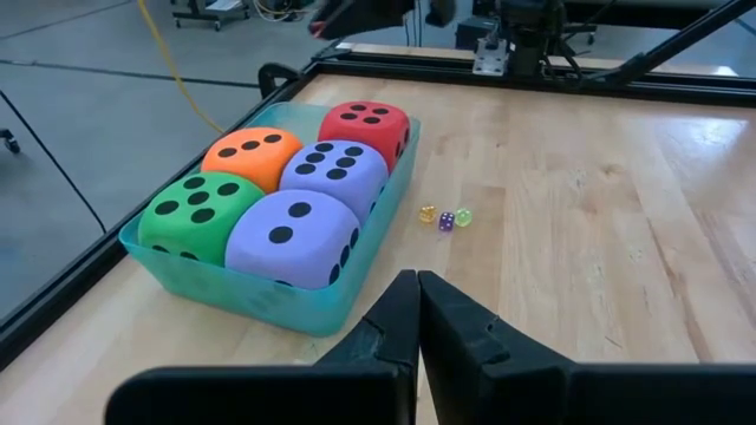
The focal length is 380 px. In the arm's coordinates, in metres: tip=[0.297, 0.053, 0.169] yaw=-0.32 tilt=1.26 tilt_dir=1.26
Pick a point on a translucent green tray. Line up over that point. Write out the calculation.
Translucent green tray: pixel (266, 296)
Spot straight below the gripper: below the picture
Error right in the picture ≈ -0.092 m
Error up in the picture ≈ 0.101 m
Picture right, in the arm's axes = (cos(yaw), sin(yaw)) = (cos(-0.32), sin(-0.32)) = (0.949, -0.315)
Picture up, in the arm's axes = (-sin(yaw), cos(yaw)) = (0.315, 0.949)
Move = error right * picture right + error up * picture up = -0.092 * (0.949, -0.315) + 0.101 * (0.315, 0.949) = (-0.055, 0.125) m
New position = tip + move = (0.297, 0.053) + (-0.055, 0.125) = (0.242, 0.178) m
Length of the move = sqrt((-0.055)^2 + 0.125^2) = 0.137 m
Lined up before moving (within 0.02 m)? 0.137 >= 0.02, so no
